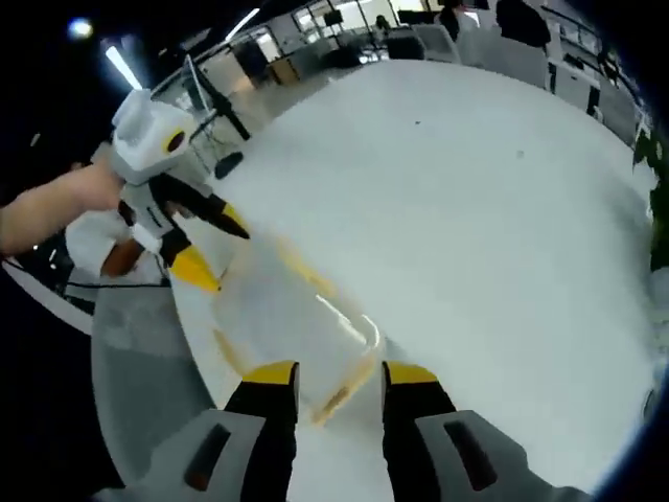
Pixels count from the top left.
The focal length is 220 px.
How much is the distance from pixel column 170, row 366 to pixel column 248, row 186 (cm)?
Approximately 39.4 cm.
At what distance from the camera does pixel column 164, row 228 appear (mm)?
149 mm or so.
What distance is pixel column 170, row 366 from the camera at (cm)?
Close to 25.4 cm.
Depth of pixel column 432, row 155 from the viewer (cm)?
It's 31.6 cm away.
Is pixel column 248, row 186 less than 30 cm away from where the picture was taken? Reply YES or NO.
NO
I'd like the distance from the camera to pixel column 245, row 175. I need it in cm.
About 48.0 cm from the camera.
